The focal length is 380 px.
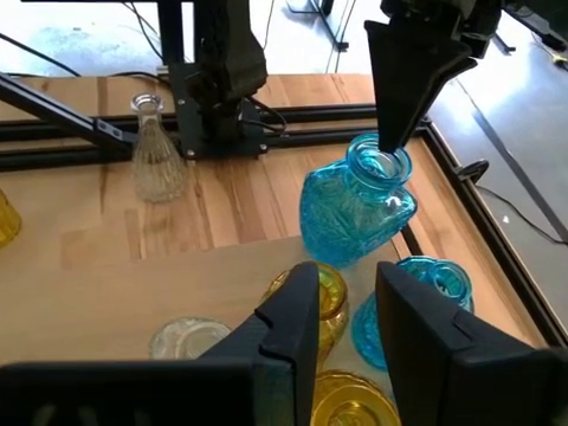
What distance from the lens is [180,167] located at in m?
0.516

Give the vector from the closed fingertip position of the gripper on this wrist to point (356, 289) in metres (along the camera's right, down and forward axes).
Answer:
(0.047, 0.049, 0.230)

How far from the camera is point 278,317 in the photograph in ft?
0.234

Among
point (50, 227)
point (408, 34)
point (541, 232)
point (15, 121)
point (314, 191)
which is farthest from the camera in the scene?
point (541, 232)

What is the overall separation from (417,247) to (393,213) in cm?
30.9

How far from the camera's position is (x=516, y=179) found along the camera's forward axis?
194.3 cm

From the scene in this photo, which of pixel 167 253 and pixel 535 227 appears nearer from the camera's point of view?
pixel 167 253

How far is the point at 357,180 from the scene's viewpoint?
26.0 centimetres

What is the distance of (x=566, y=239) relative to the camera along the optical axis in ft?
5.759

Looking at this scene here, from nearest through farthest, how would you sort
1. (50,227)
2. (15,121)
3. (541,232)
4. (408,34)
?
(408,34), (50,227), (15,121), (541,232)

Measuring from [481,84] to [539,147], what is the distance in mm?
569

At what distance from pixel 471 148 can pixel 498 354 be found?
2.242 metres

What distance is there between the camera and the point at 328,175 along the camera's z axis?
11.09 inches

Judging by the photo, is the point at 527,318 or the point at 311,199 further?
the point at 527,318

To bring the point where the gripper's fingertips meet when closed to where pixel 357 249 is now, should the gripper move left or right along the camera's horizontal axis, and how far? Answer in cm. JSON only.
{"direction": "right", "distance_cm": 3.9}

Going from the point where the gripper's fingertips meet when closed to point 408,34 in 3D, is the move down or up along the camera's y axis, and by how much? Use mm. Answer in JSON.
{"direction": "up", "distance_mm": 116}

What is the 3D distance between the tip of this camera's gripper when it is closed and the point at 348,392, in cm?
12.8

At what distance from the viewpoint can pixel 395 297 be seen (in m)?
0.082

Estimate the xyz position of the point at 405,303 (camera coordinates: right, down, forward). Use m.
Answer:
(0.025, 0.018, 0.077)

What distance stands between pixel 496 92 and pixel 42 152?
260.5 centimetres

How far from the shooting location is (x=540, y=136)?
2.193m

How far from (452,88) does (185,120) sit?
87.15 inches

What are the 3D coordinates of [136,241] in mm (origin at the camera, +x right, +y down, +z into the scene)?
(-183, 36, 493)

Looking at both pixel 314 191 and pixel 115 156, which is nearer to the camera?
pixel 314 191

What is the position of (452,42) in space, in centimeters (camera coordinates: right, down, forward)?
(9.0, -9.1, 19.7)

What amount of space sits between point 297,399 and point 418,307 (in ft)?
0.096

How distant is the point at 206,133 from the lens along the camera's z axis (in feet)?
1.886
